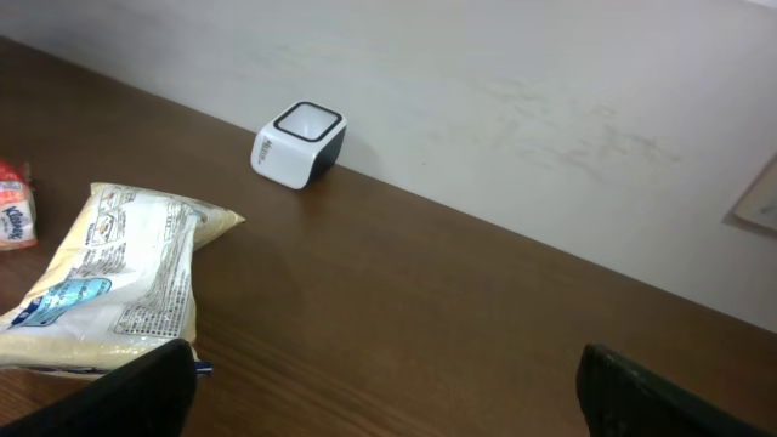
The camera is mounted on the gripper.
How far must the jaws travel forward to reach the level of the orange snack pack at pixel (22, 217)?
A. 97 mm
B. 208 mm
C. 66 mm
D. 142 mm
B
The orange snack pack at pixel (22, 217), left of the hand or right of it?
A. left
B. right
A
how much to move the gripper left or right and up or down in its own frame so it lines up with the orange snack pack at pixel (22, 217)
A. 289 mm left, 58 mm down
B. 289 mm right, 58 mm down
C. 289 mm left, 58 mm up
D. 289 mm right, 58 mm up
A
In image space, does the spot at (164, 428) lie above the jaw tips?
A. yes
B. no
B
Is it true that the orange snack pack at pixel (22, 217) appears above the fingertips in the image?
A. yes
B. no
A
